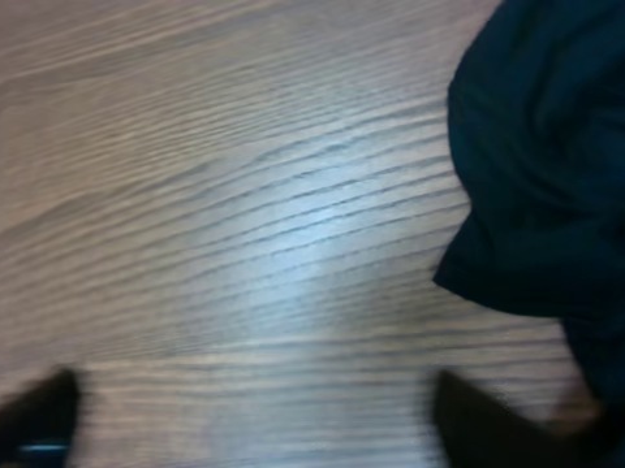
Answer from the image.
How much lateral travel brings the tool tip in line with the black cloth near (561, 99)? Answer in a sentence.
The side offset from the fingertips to the black cloth works out to 15.1 cm right.
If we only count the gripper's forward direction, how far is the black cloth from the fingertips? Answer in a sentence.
Along the tool axis, the black cloth sits beyond the tool tip by 14.5 cm.
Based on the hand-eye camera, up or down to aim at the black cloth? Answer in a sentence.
In the camera picture, the vertical way to aim at the black cloth is up.
